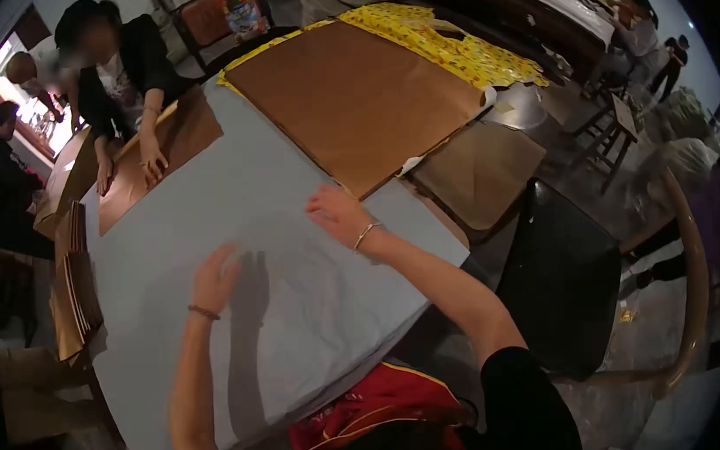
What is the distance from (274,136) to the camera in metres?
0.581

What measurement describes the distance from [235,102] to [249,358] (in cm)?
66.5

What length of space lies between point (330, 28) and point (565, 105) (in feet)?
2.975

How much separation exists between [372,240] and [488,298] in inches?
7.07

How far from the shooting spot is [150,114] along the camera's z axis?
0.527m

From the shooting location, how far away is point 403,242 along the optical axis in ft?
1.226

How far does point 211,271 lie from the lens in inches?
13.98

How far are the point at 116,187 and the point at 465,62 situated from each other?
1.194 m

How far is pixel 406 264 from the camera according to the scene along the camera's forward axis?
0.357 meters

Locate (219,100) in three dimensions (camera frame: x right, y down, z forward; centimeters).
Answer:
(-41.7, -38.4, 67.1)

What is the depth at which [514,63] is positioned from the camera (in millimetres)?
729

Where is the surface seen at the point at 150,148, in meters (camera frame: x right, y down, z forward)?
(-0.572, -0.219, 0.553)

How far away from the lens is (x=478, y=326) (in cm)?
28.9

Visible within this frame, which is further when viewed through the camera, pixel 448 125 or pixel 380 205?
pixel 448 125

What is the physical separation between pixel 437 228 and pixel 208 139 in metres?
0.614

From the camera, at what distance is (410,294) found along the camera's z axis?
44.5 centimetres

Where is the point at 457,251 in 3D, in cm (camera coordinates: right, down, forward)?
(18.3, 4.8, 47.8)

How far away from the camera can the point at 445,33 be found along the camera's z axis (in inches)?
51.10

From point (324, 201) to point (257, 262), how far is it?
7.18 inches
